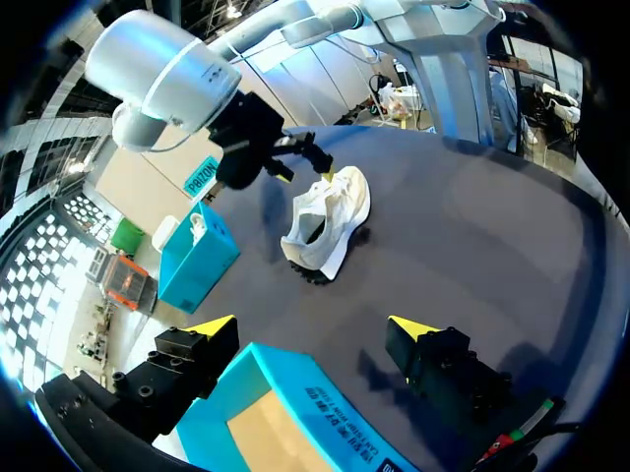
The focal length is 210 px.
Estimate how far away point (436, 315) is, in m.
0.266
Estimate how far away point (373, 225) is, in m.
0.427
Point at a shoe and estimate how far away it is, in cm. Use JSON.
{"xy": [333, 208], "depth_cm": 38.1}
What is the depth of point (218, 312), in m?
0.542
